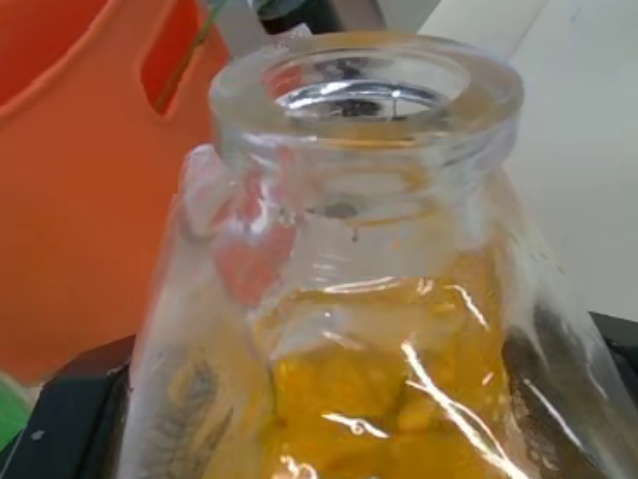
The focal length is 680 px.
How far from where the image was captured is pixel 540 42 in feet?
1.238

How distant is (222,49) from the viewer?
340mm

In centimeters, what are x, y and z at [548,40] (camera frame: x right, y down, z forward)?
(12.2, -10.6, 37.5)

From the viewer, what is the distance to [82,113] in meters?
0.245

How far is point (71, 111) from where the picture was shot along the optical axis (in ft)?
0.797

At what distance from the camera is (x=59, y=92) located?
0.786ft

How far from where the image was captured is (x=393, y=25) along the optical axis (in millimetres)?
426

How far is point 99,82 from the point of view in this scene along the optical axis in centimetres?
24.9

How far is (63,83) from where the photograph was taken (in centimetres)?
24.0

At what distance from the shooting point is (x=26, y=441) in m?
0.064

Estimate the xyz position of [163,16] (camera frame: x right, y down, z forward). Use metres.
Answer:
(-0.067, -0.095, 0.293)
